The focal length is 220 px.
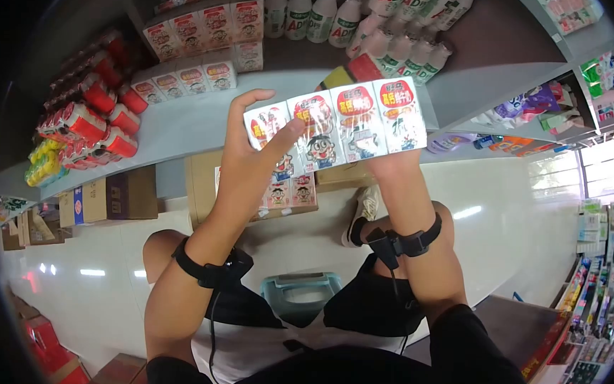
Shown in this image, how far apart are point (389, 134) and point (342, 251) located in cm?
77.9

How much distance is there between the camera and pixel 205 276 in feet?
0.794

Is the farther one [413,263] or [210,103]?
[210,103]

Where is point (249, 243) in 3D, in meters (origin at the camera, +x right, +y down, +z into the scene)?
(-0.236, 0.207, 0.854)

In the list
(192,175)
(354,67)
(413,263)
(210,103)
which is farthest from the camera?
(192,175)

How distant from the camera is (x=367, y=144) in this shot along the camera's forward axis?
23.4cm

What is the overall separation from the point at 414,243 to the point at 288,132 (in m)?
0.225

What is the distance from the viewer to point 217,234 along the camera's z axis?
226 millimetres

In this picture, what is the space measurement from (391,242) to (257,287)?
28.59 inches

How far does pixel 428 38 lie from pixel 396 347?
640mm

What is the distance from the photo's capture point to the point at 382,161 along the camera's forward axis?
0.267m

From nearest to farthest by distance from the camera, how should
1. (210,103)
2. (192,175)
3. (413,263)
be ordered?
(413,263) → (210,103) → (192,175)

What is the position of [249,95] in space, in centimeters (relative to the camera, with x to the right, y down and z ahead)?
(-6.7, -10.9, 22.5)

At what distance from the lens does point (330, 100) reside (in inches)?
8.91

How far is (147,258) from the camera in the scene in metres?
0.292

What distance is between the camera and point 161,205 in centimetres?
84.4

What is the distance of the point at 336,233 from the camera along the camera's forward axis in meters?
0.893

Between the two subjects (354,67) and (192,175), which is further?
(192,175)

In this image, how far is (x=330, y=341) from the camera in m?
0.368

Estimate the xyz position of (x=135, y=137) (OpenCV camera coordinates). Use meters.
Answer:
(-0.361, -0.114, 0.341)

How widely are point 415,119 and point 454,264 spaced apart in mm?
228

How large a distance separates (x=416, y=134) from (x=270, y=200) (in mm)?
281
